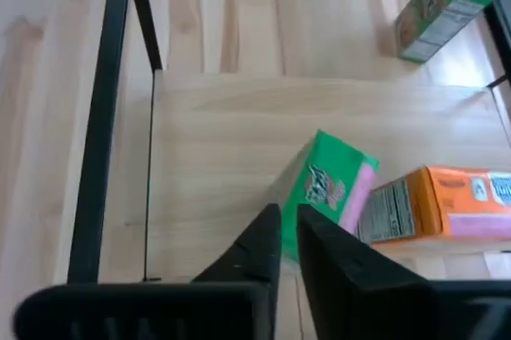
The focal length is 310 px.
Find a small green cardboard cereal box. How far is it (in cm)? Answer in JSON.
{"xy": [431, 19], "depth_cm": 37.1}
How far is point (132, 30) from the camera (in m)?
0.365
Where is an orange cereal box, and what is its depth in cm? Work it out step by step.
Location: (444, 203)
Endpoints: (445, 168), (447, 239)
Apparent size = √((447 - 445)² + (239 - 168)²) = 71 px
Physical size ≈ 4.2 cm
Depth = focal length · physical size / apparent size = 310 · 4.2 / 71 = 18.3 cm
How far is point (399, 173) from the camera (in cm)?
32.1
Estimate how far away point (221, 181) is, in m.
0.283
